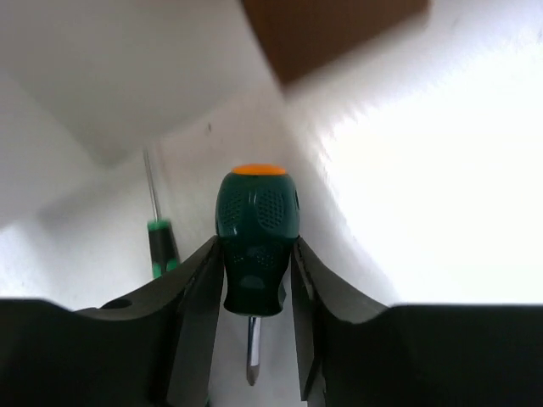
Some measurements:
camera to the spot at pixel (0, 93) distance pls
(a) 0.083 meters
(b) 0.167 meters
b

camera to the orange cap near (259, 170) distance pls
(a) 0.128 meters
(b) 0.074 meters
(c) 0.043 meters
a

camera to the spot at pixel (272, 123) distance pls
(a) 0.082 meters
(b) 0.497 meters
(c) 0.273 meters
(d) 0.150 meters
d

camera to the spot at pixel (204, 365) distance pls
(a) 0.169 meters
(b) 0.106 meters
b

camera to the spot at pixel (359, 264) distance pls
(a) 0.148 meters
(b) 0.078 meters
a

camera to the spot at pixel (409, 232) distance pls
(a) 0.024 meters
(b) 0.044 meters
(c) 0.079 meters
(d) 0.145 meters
d

